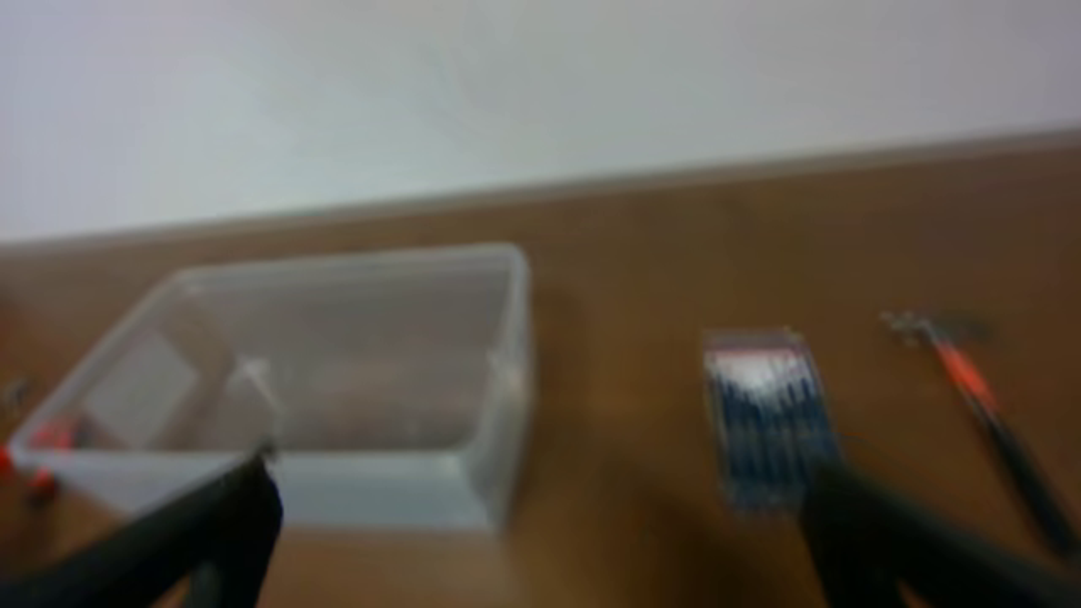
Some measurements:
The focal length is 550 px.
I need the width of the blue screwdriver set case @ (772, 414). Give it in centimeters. 7.5
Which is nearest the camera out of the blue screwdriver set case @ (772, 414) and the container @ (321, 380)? blue screwdriver set case
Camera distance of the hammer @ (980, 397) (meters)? 0.350
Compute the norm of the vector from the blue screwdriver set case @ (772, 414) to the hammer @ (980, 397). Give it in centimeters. 13.0
